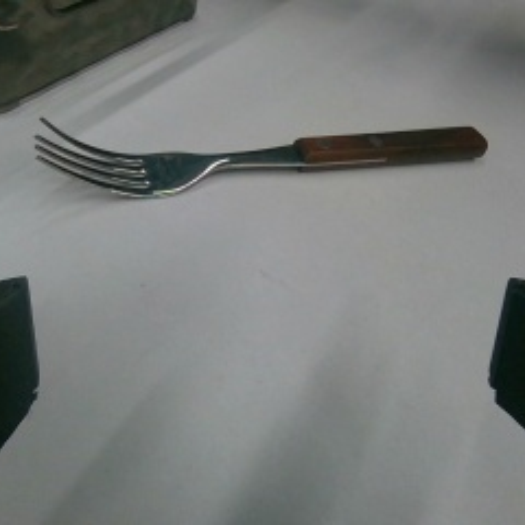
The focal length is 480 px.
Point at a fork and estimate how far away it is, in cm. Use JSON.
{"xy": [248, 160], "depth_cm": 19.7}
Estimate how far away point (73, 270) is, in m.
0.154
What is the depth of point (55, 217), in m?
0.167
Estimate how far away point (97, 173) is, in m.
0.183
